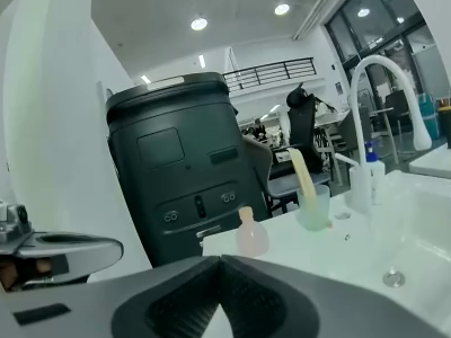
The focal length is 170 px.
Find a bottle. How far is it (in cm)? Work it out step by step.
Location: (251, 234)
Endpoints: (237, 232), (266, 232)
Size in pixels = 266 − 237 = 29 px
Actual size ≈ 6.5 cm
Depth = focal length × actual size / size in pixels = 170 × 6.5 / 29 = 38.1 cm
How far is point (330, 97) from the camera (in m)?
4.744
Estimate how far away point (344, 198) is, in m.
0.413
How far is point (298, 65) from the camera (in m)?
4.981
